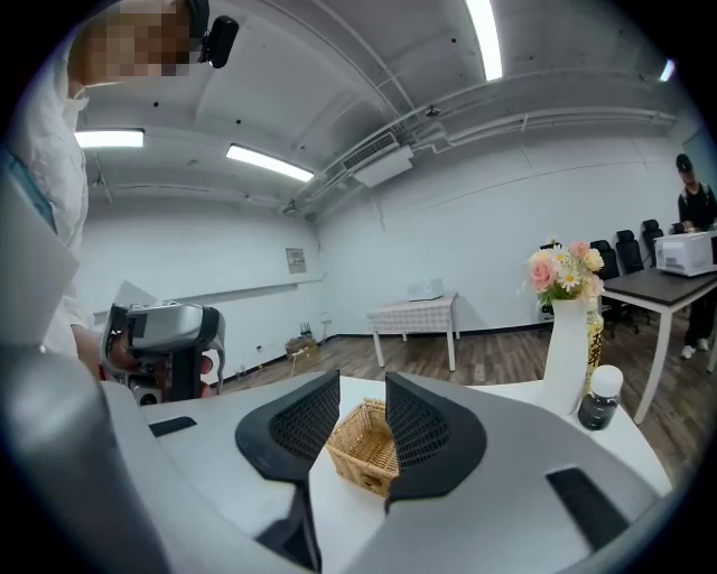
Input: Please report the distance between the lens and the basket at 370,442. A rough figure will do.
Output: That's 0.3 m.
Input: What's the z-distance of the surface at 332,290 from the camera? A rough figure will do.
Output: The surface at 332,290 sits about 3.8 m away.
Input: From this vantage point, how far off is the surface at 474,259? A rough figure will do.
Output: 2.1 m, roughly.
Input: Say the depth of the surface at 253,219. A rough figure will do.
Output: Close to 2.7 m.
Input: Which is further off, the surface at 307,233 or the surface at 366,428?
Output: The surface at 307,233 is the more distant one.
